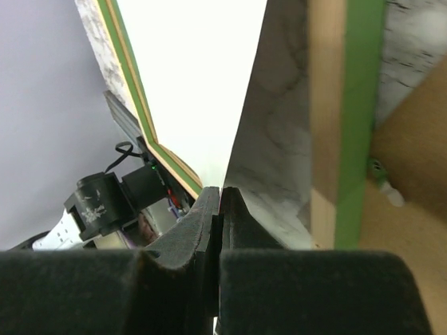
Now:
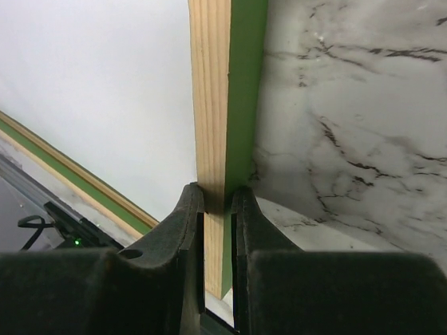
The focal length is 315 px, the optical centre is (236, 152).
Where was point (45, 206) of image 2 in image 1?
[137, 139]
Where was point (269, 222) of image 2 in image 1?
on the gripper
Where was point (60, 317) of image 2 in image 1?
on the gripper
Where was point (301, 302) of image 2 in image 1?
on the gripper
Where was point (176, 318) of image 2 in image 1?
on the gripper
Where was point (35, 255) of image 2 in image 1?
on the gripper
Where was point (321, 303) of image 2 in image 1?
on the gripper
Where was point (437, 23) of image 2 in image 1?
out of view
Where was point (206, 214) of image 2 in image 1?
on the gripper
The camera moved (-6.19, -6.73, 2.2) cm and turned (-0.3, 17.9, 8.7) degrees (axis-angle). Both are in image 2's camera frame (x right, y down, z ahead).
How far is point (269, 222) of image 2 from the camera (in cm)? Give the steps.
In image 1: it moves with the camera, so can't triangulate
Depth by eye ≈ 9.7 cm
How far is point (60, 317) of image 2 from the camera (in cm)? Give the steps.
In image 1: it moves with the camera, so can't triangulate
Depth by eye ≈ 3.0 cm
